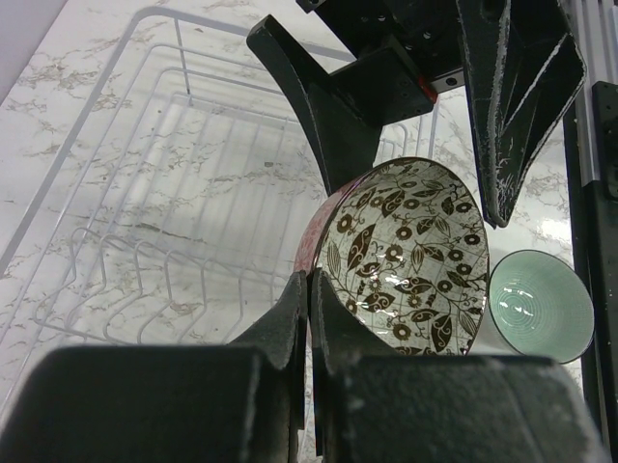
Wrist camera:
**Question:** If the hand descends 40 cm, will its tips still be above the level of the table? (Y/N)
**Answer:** N

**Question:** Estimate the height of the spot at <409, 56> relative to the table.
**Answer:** 24.7 cm

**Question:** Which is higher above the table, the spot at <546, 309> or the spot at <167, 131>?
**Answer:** The spot at <546, 309>

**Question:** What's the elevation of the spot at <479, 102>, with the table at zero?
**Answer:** 28.9 cm

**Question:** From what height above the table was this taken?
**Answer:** 39.8 cm

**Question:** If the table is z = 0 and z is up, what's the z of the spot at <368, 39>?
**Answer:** 24.6 cm

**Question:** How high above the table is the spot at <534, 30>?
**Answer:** 29.5 cm

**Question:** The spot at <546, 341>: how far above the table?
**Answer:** 3.6 cm

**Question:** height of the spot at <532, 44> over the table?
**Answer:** 29.0 cm

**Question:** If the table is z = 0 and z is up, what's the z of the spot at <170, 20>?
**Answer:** 0.0 cm

